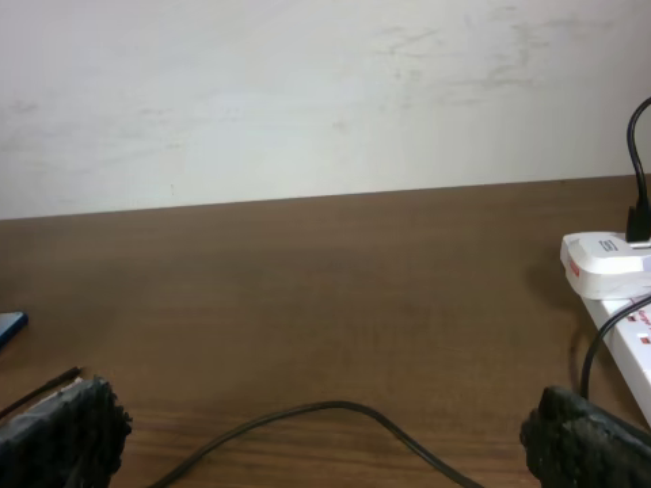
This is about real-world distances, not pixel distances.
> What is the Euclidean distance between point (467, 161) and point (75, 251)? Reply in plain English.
Looks like 0.544 m.
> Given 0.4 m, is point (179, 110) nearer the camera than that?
no
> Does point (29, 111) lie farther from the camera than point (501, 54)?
yes
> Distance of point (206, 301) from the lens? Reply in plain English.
Looks like 0.447 m.
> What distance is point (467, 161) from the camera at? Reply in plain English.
Approximately 0.591 m.
